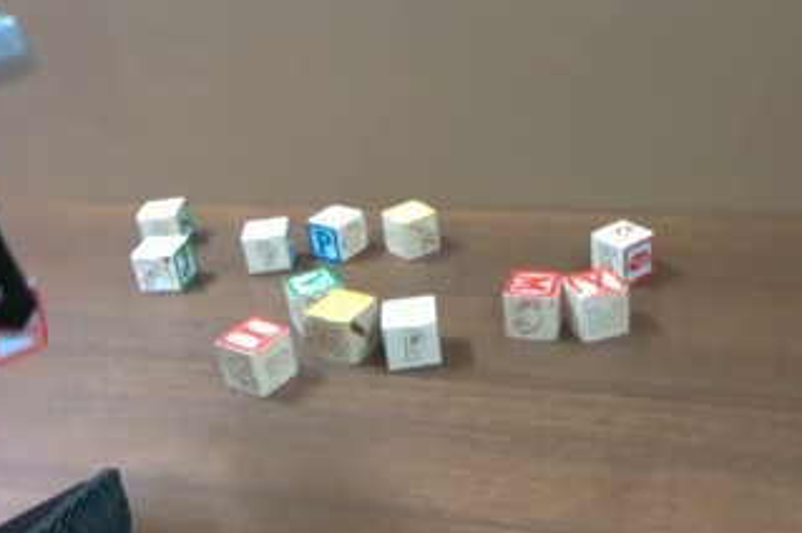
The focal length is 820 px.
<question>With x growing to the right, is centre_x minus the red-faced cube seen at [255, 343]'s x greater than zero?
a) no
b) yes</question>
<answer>b) yes</answer>
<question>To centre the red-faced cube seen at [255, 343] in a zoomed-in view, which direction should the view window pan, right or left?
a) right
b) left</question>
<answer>b) left</answer>
